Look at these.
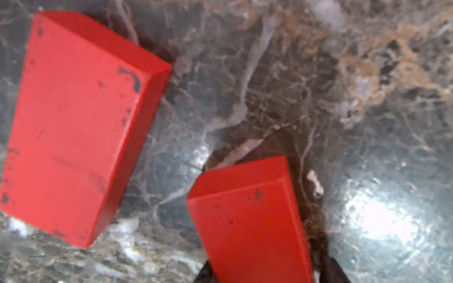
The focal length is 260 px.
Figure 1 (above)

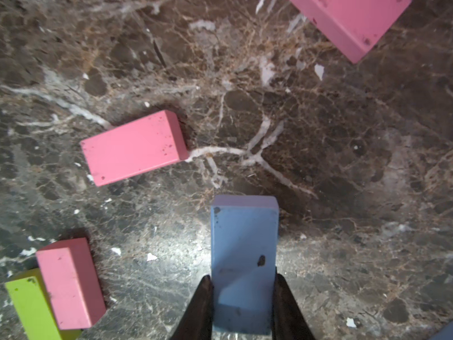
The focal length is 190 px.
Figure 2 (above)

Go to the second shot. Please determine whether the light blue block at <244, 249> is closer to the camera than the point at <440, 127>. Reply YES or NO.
YES

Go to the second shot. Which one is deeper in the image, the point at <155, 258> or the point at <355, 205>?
point at <155, 258>

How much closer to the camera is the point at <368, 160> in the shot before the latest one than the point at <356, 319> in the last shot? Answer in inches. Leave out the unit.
1.8

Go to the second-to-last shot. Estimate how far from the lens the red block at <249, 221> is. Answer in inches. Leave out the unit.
3.0

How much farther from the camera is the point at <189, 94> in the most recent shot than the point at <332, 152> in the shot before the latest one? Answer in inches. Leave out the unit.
1.8

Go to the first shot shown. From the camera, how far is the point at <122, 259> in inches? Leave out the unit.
4.5

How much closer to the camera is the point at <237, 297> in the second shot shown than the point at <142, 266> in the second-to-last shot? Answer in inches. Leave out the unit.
1.2

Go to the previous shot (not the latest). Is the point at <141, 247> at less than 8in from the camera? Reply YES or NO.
YES

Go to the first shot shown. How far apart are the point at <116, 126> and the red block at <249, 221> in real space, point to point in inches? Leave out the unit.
1.7

